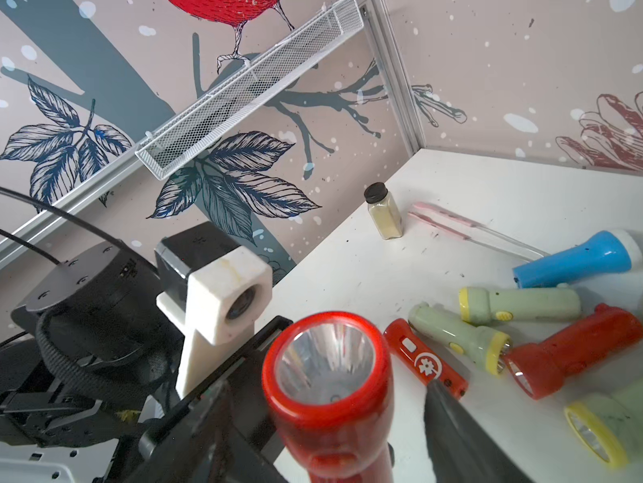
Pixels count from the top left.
How far off is the blue flashlight at 610,254 from the hand's fingertips? (in cm)
=> 37.9
Check the distance from my fingertips to the red flashlight at 326,411. (in cm)
=> 1.6
